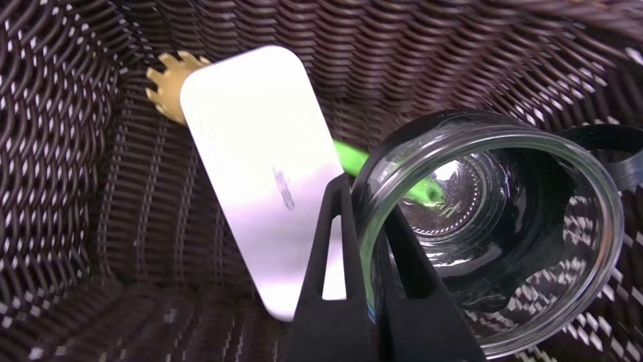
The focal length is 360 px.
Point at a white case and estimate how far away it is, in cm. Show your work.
Pixel: (258, 172)
Edge pixels: (220, 204), (338, 157)
Apparent span = √((338 − 220)² + (204 − 157)²) = 127 px
Physical span ≈ 6.1 cm
Distance from the camera = focal length × physical span / apparent span = 360 × 6.1 / 127 = 17.3 cm
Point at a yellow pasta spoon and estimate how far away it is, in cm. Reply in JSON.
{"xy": [166, 87], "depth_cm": 18.9}
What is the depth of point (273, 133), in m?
0.172
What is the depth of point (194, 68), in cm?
19.2
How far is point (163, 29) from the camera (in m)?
0.191
